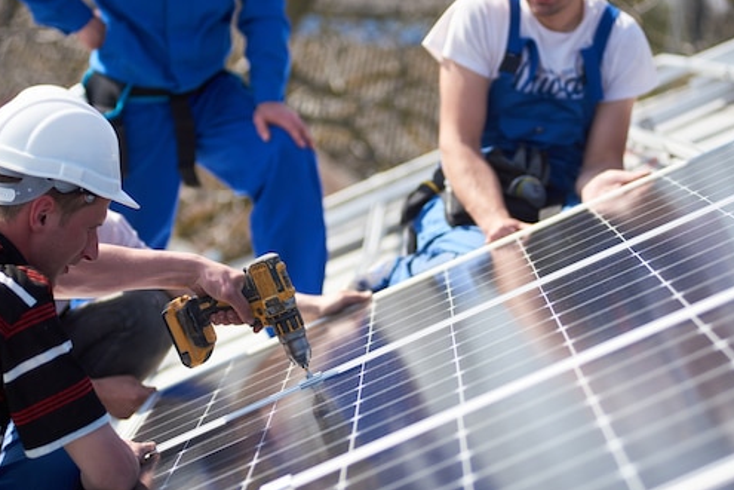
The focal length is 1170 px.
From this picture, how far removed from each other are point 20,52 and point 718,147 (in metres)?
8.78

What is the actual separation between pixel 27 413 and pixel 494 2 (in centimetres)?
301

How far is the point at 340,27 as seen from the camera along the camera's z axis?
48.4 ft

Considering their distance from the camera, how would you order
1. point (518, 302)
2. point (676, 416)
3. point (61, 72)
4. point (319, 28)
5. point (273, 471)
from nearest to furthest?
point (676, 416) → point (273, 471) → point (518, 302) → point (61, 72) → point (319, 28)

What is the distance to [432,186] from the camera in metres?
5.40

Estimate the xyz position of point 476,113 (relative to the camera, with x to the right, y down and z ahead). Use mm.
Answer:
(476, -569, 5064)

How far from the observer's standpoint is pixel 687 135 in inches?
260

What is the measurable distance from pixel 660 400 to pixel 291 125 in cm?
326

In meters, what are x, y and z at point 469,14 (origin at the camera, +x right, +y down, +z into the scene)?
(0.44, -1.00, 5.03)

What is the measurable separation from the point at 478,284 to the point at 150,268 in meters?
1.08

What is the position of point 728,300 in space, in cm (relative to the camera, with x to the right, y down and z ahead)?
(82, 13, 266)

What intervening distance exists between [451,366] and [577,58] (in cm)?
241

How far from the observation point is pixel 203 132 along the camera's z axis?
18.0ft

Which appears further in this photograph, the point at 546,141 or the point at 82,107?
the point at 546,141

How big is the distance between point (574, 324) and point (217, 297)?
119cm

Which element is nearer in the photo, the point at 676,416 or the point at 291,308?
the point at 676,416

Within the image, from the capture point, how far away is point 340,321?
165 inches

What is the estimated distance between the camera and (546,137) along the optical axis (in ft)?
17.0

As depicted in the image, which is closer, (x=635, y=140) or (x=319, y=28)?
(x=635, y=140)

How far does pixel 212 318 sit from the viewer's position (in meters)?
3.68

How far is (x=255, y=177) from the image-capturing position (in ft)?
17.7

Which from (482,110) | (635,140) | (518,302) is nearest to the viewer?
(518,302)

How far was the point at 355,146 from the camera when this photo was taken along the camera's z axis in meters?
16.4
